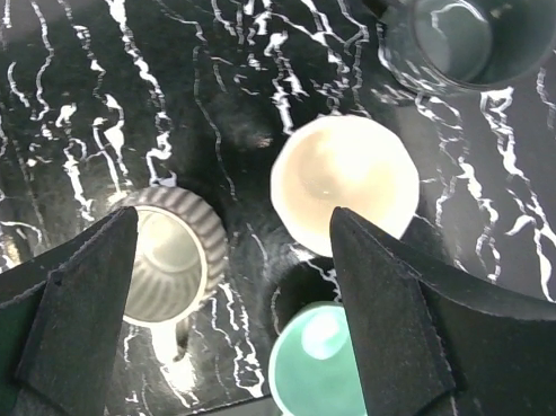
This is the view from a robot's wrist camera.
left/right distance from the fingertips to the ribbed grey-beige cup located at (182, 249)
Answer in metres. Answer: 0.046m to the left.
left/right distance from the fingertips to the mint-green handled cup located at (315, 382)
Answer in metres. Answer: 0.064m to the right.
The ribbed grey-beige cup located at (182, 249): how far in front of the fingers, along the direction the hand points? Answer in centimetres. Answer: About 10.5cm.
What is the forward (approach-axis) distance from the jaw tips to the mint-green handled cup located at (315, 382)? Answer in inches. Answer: About 0.4in.
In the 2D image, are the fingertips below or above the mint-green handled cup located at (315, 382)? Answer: Above.
